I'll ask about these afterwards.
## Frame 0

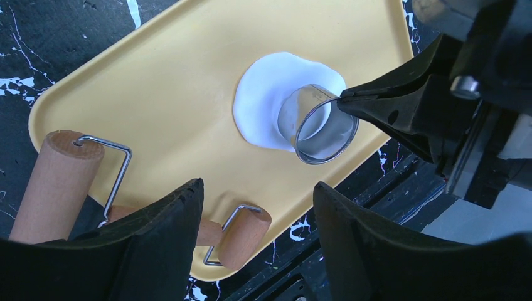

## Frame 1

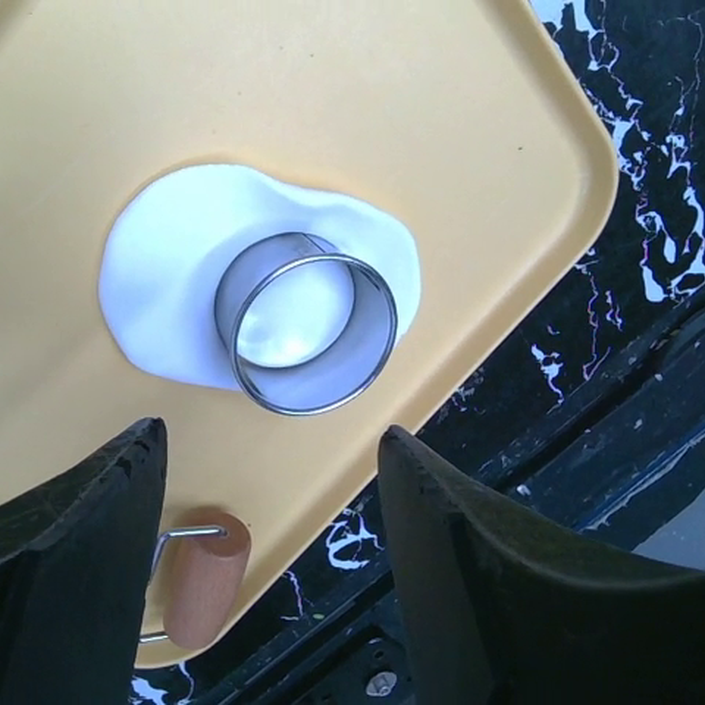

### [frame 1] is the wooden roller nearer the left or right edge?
left

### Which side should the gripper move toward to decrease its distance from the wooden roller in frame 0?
left

